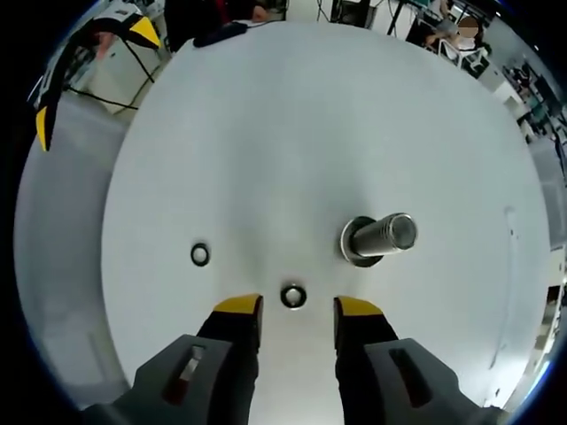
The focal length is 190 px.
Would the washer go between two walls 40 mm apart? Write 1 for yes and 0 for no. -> 1
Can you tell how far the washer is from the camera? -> Approximately 131 mm.
